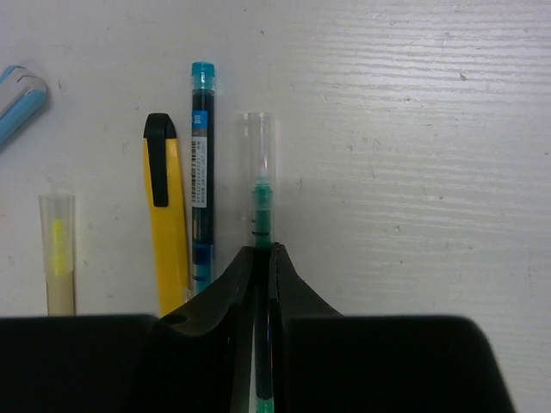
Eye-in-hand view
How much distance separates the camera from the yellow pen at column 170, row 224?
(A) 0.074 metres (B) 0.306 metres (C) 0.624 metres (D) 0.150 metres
(D)
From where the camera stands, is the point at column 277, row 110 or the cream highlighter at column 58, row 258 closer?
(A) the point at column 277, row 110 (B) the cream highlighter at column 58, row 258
(A)
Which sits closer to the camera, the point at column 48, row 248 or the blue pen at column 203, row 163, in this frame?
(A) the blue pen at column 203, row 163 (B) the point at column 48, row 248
(A)
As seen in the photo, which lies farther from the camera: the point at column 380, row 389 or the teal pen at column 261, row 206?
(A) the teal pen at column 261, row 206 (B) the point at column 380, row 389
(A)
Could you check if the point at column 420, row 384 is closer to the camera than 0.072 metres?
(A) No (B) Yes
(B)
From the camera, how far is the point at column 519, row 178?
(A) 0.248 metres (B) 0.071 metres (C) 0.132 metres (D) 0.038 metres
(C)
